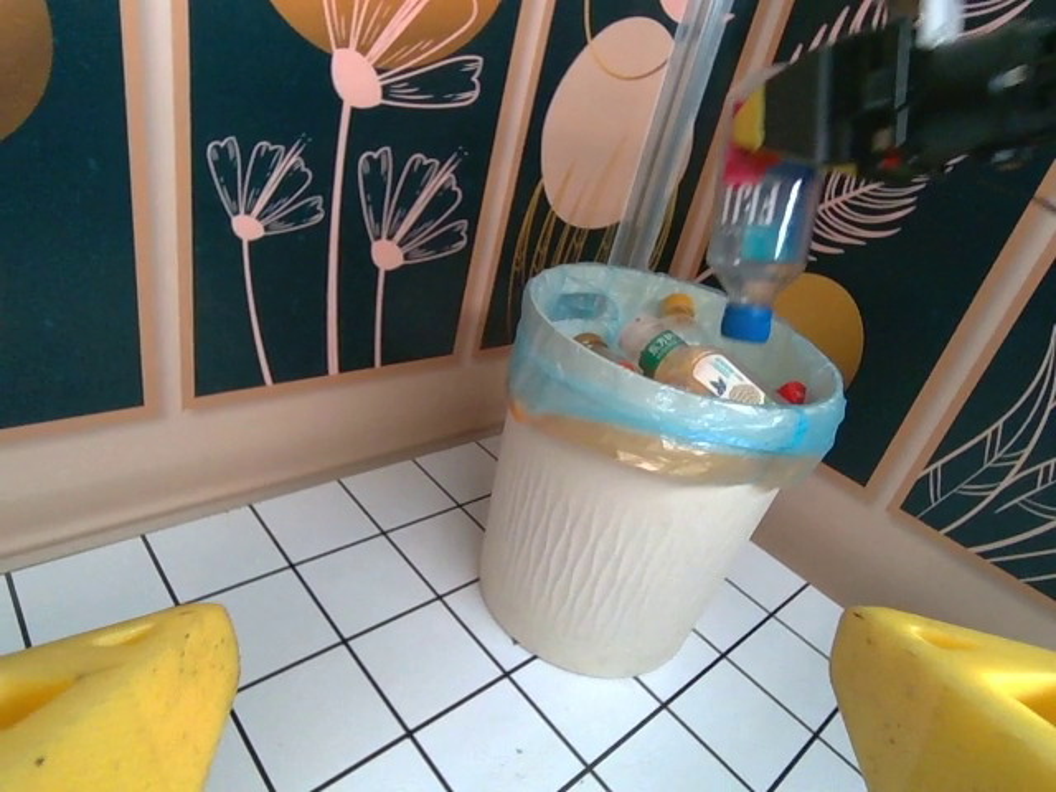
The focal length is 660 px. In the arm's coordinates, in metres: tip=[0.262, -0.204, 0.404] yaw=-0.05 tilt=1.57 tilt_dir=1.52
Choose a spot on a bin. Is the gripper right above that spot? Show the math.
Bin: at (636, 512)
Spot straight below the gripper: below the picture
Error right in the picture ≈ 0.119 m
Error up in the picture ≈ 0.311 m
Picture right, in the arm's axes = (cos(yaw), sin(yaw)) = (cos(-0.05), sin(-0.05)) = (0.999, -0.050)
Picture up, in the arm's axes = (-sin(yaw), cos(yaw)) = (0.050, 0.999)
Move = error right × picture right + error up × picture up = 0.119 × (0.999, -0.050) + 0.311 × (0.050, 0.999) = (0.134, 0.305) m
Goal = tip + move = (0.262, -0.204) + (0.134, 0.305) = (0.396, 0.101) m
Length of the move = √(0.134² + 0.305²) = 0.333 m
Lined up (within 0.02 m)? 0.333 ≥ 0.02, so no
